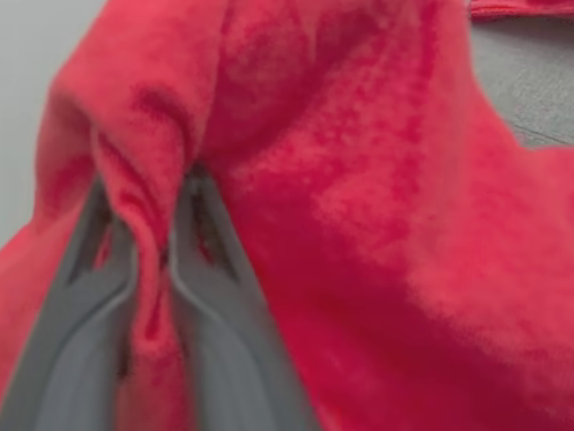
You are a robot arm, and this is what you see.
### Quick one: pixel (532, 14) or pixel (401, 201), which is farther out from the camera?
Pixel (532, 14)

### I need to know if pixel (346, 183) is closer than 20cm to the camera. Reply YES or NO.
YES

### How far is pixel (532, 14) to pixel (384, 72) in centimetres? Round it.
43cm

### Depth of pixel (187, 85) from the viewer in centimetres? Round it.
8cm

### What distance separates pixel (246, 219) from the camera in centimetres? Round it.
9cm

